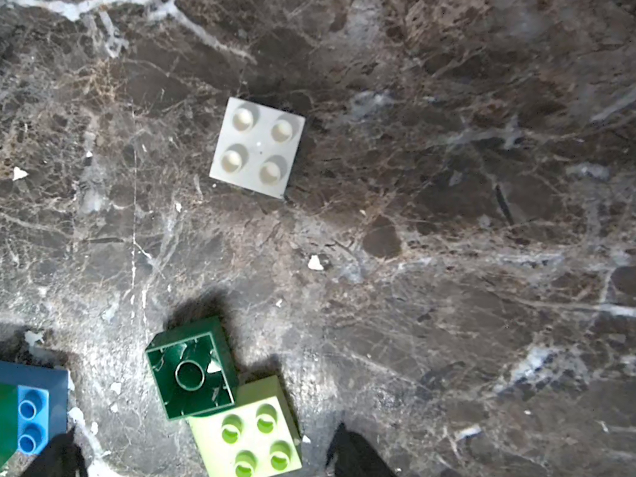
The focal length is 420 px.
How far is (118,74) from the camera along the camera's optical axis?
0.580 ft

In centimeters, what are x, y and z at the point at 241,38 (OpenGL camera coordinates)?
(-3.4, 8.2, -18.1)

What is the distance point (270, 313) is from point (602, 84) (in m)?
0.158

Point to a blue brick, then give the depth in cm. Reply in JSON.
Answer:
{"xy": [38, 396], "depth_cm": 17.8}

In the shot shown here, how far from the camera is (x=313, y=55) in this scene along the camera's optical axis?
0.608 ft

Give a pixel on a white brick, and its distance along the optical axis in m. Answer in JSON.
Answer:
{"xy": [256, 146], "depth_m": 0.169}

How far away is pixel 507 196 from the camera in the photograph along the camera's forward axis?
20.3 centimetres

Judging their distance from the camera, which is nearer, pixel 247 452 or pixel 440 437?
pixel 247 452

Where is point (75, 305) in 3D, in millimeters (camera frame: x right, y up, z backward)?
(-121, -33, -192)

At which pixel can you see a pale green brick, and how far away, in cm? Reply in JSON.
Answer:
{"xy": [246, 434], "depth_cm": 18.9}

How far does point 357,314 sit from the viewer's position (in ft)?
0.674

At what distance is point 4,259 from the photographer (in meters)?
0.185

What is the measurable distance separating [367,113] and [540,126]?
0.067m

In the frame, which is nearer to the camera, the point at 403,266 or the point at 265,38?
the point at 265,38

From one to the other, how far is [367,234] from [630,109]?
0.108m

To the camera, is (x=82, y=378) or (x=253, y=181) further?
(x=82, y=378)

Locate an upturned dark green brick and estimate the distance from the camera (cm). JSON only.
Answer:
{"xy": [193, 368], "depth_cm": 18.5}

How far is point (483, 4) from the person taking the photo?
0.189 meters

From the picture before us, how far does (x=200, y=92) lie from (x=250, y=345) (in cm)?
11.3

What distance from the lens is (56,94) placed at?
175 millimetres

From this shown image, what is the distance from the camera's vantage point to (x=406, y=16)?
187mm
